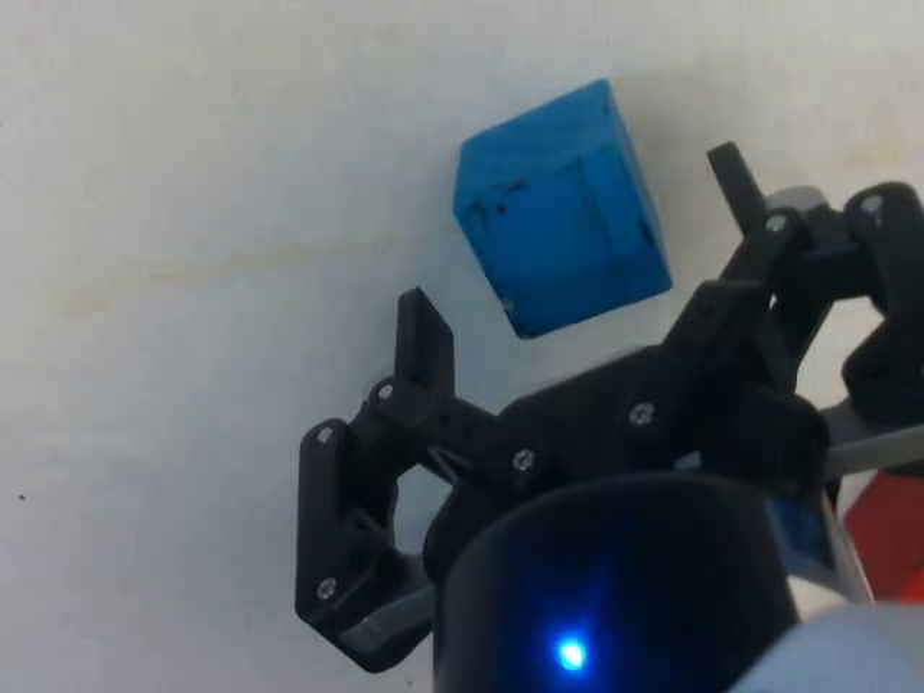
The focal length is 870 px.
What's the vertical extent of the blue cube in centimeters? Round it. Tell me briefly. The blue cube rises 5 centimetres from the table.
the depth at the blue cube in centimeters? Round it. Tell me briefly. Seen from the camera, the blue cube lies at a depth of 24 centimetres.
